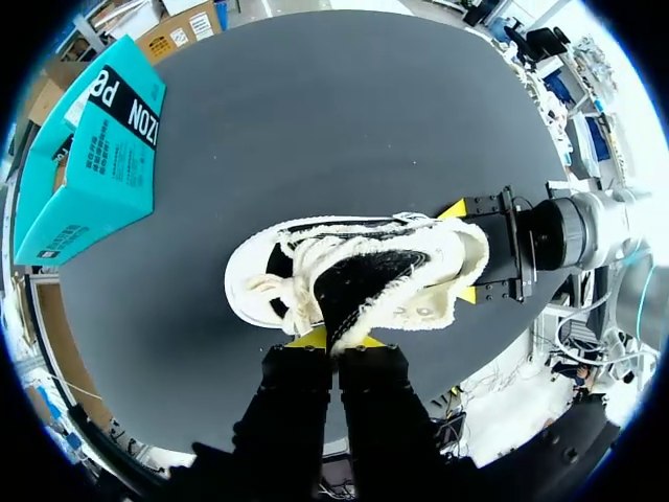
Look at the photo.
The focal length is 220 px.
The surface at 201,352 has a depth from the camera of 20.0 cm.
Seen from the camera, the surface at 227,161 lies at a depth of 21.5 cm.
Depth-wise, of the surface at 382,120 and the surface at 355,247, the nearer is the surface at 355,247.
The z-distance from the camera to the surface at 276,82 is 22.6 cm.
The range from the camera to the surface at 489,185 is 25.5 cm.
